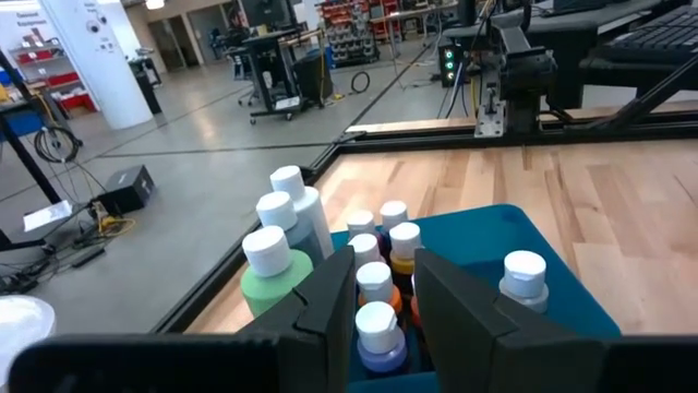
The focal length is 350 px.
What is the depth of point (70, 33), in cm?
473.4
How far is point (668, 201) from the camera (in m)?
0.425
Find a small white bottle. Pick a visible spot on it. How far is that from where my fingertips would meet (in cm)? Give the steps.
Where the fingertips would meet: at (384, 261), depth ≈ 11.0 cm
Small white bottle: at (287, 180), depth ≈ 30.4 cm
Ahead = object depth − fingertip depth = 30.4 − 11.0 = 19.4 cm
Right of the fingertips ≈ -6.6 cm
Down from the fingertips ≈ -3.6 cm
Total distance = √(ahead² + right² + down²) = √(19.4² + (-6.6)² + (-3.6)²) = 20.8 cm
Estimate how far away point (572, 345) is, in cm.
4.0
